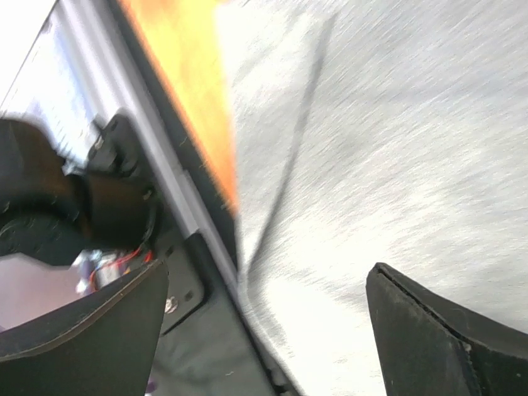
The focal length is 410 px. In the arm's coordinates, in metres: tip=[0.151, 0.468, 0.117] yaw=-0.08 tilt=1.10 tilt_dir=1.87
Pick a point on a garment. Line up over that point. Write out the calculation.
Garment: at (454, 132)
Where the gripper would land: (373, 268)
Gap right in the picture: about 0.047 m
Gap up in the picture: about 0.070 m
Picture right, in the arm's axes = (cos(yaw), sin(yaw)) = (cos(-0.08), sin(-0.08)) = (0.997, -0.080)
Picture up, in the arm's axes = (-sin(yaw), cos(yaw)) = (0.080, 0.997)
Move = gap right * picture right + gap up * picture up = 0.047 * (0.997, -0.080) + 0.070 * (0.080, 0.997) = (0.052, 0.066) m
Goal = tip + move = (0.151, 0.468) + (0.052, 0.066) = (0.203, 0.534) m
Distance to move = sqrt(0.052^2 + 0.066^2) = 0.084 m
Lined up to begin with (within 0.02 m)? 0.084 >= 0.02, so no
